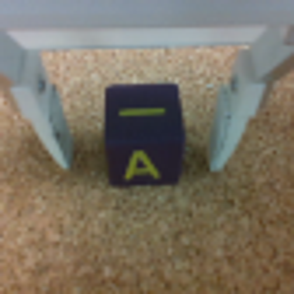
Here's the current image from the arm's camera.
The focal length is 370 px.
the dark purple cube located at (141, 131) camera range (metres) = 0.160
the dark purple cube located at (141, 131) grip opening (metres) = 0.034
